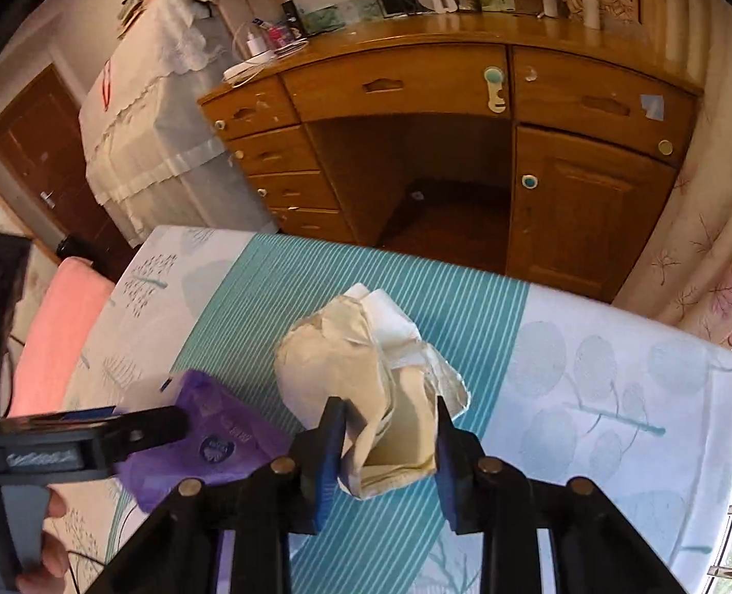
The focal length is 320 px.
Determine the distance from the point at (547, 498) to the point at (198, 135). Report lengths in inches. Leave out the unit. 45.4
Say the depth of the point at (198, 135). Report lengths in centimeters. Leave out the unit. 83.5
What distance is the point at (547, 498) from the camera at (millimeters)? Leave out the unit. 59
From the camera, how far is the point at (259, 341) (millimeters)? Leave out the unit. 205
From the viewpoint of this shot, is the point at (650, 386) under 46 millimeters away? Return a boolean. False
